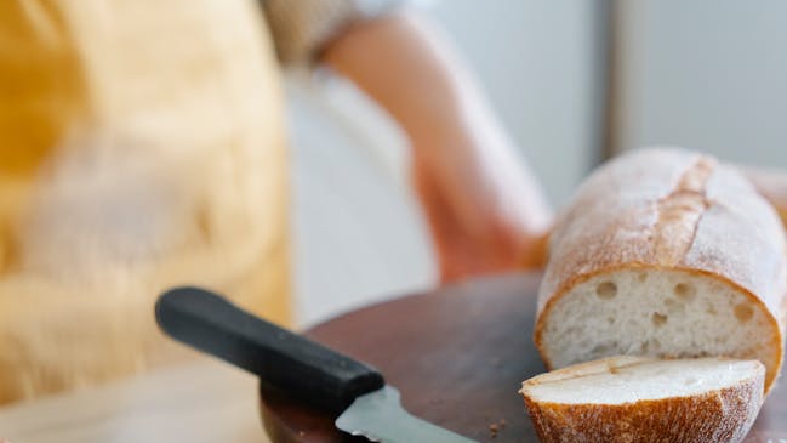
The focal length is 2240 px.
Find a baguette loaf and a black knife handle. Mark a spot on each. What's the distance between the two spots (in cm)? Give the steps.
Baguette loaf: pixel (666, 266), depth ≈ 99.8 cm
Black knife handle: pixel (263, 347), depth ≈ 102.0 cm
Gap in the image plane ≈ 18.4 cm
Depth gap = 102.0 − 99.8 = 2.2 cm
Distance = √(gap in the image plane² + depth gap²) = √(18.4² + 2.2²) = 18.5 cm
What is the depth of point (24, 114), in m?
1.444
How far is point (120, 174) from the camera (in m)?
1.502
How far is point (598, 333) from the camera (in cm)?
102.9
